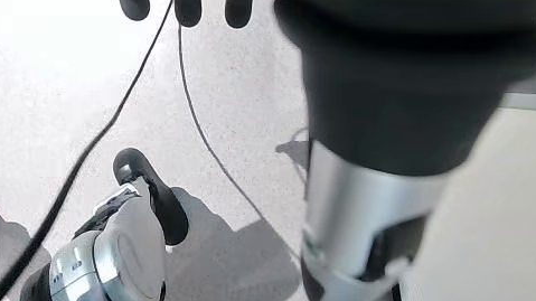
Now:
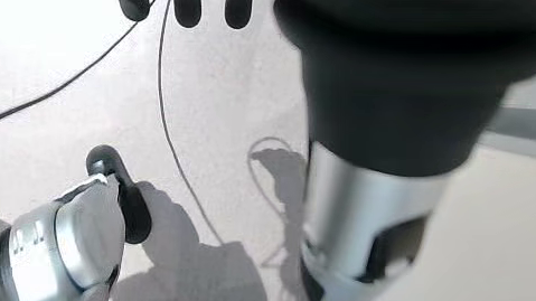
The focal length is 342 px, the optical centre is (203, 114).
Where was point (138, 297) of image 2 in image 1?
[177, 299]
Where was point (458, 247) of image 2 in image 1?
[521, 224]
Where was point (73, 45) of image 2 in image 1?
[89, 50]
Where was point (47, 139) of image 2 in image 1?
[72, 147]
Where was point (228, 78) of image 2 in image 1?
[249, 68]
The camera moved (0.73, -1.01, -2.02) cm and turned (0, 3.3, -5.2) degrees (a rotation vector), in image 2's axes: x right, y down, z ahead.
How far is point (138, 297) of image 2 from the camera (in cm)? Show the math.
Match in image 1: (177, 299)
Lens distortion: small
With the camera's turn undone = (177, 299) rotated by (0, -3.3, 5.2) degrees = (140, 296)
Disparity in x = 140 - 138 = 2 px, too small to triangulate
Depth by eye ~ 68.8 cm
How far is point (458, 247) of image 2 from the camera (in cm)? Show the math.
Match in image 1: (521, 224)
Lens distortion: too large to triangulate
Depth by eye ~ 44.5 cm
